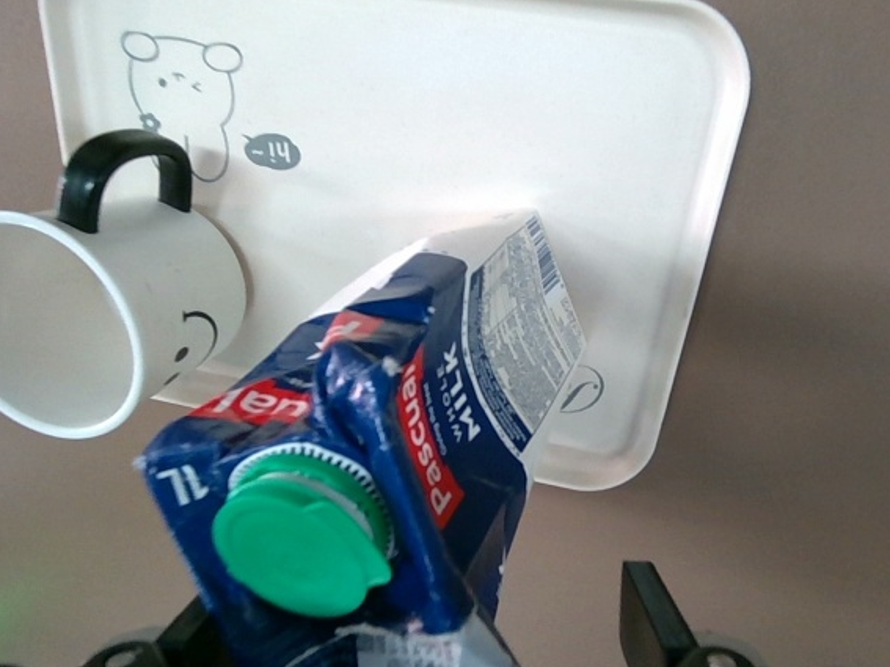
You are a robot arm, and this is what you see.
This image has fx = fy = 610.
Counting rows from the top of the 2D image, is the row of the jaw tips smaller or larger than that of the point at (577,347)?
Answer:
Larger.
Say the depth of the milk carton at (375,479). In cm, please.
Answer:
10.9 cm.
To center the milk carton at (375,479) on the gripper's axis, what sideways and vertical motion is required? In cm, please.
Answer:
Left: 1.0 cm and up: 4.4 cm.
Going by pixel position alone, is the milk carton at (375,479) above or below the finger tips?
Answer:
Above.
